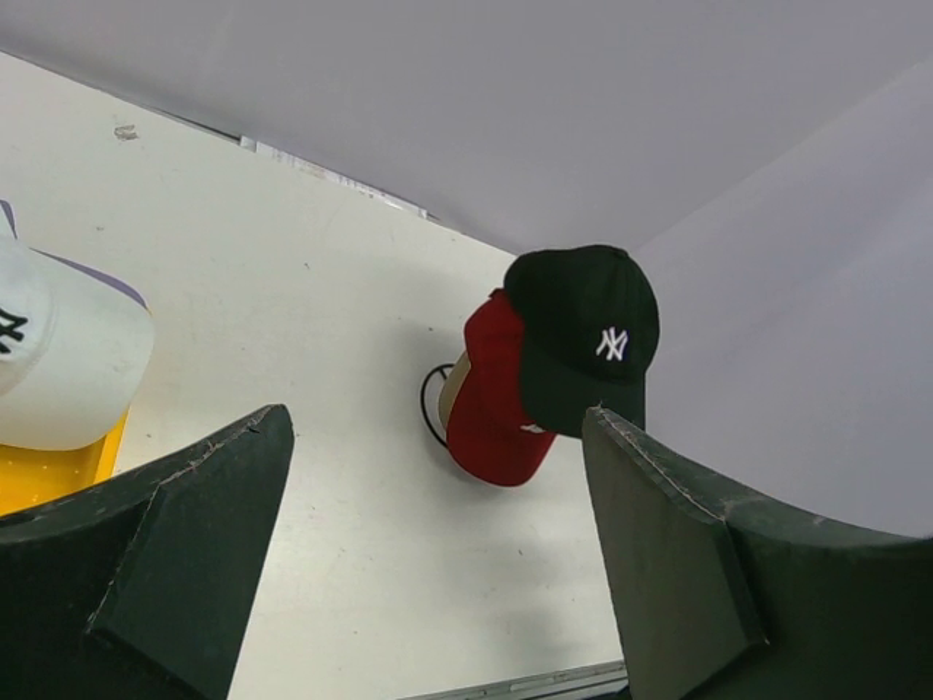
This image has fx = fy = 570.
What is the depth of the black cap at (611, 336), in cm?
64.8
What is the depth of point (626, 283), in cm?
62.4
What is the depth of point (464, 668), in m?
0.671
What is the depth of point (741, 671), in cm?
7.0
